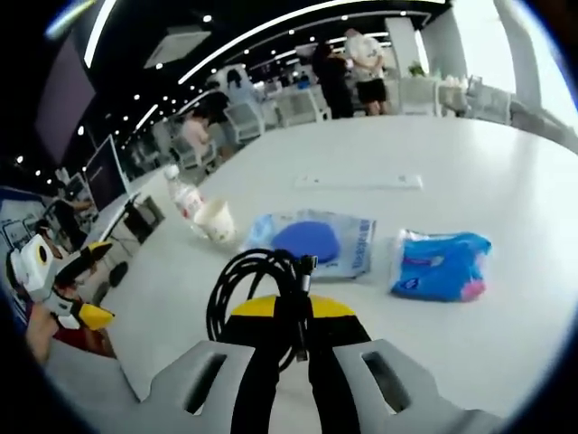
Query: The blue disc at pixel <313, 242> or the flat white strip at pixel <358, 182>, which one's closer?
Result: The blue disc.
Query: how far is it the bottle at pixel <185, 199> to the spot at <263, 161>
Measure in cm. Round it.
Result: 38 centimetres.
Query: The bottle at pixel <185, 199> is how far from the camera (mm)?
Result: 338 millimetres.
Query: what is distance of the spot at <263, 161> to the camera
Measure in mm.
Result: 665 millimetres.
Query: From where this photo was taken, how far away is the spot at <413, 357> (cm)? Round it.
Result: 12 centimetres.
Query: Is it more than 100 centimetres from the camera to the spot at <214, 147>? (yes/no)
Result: Yes.
